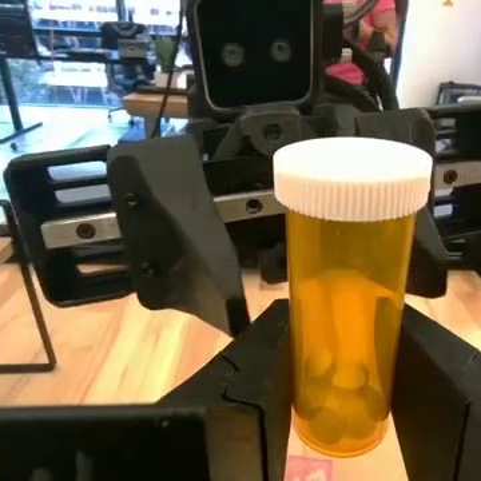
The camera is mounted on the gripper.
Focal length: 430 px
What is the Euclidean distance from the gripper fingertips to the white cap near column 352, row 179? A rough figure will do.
It's 2 inches.
